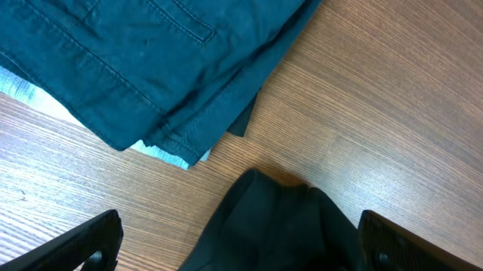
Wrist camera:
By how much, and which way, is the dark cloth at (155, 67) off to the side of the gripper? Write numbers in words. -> left by fifty-seven millimetres
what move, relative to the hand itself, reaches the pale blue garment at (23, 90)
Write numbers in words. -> left by one hundred eighty-two millimetres, then up by eighteen millimetres, then forward by one hundred twenty-six millimetres
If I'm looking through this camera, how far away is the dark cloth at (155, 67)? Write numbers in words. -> one hundred sixty-one millimetres
